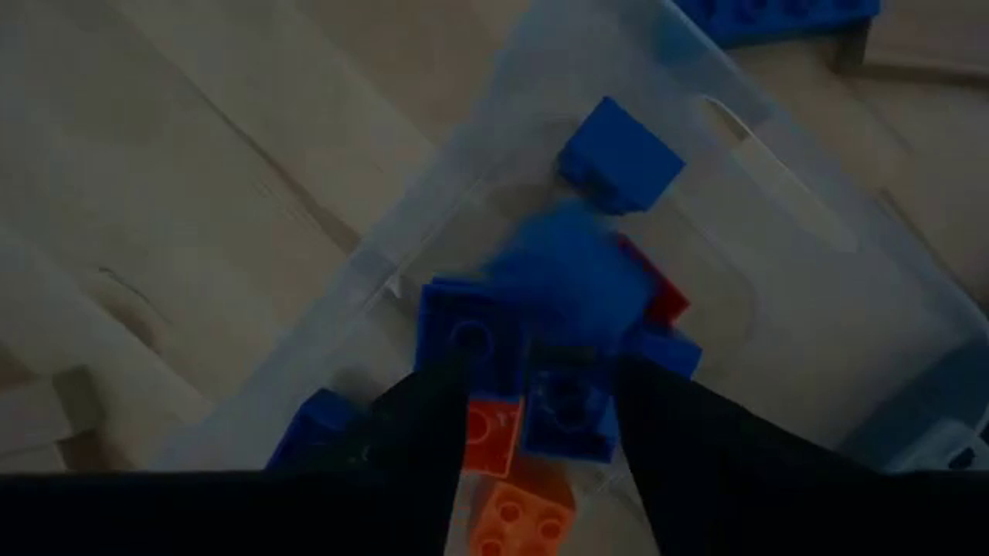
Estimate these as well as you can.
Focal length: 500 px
Q: Does the direction the gripper faces take it within 20 millimeters of the small blue block at (x=615, y=162)? Write 1 for yes and 0 for no.
A: 0
Q: From the wrist cam's point of view, where is the orange brick at (x=523, y=508) relative to the gripper's aim, horizontally and vertically (mm)? Just the number. Count right and up as positive.
A: [-2, -81]
Q: Is the larger blue block at (x=739, y=22) to the gripper's left or to its right?
A: right
Q: Along the tool's pointing axis, how far past the tip is the small blue block at (x=615, y=162) (mm)? Just the number.
A: 58
Q: Estimate the vertical offset, in the end effector's frame, from the end-effector axis to the larger blue block at (x=739, y=22). (in mm) Just the number. Count up as positive.
A: 78
